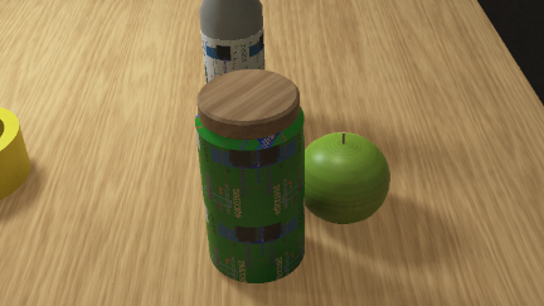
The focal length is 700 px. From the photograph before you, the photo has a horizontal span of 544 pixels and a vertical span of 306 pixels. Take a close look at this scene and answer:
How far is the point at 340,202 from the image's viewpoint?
0.548 meters

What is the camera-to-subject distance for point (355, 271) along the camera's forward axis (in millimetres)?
546

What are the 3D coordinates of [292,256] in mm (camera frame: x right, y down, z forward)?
(15, 77, 529)

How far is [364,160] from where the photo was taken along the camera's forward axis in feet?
1.805

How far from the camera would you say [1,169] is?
2.008 ft

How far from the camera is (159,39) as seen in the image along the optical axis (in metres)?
0.870

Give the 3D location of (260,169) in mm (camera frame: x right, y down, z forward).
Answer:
(-8, 11, 465)

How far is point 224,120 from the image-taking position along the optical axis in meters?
0.449

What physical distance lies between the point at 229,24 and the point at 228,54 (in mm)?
31

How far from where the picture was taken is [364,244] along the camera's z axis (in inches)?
22.39

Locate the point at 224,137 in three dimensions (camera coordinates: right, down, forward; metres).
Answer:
(-0.031, -0.010, 0.459)

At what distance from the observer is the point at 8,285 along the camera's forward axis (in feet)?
1.771

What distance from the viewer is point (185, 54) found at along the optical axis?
0.835 m
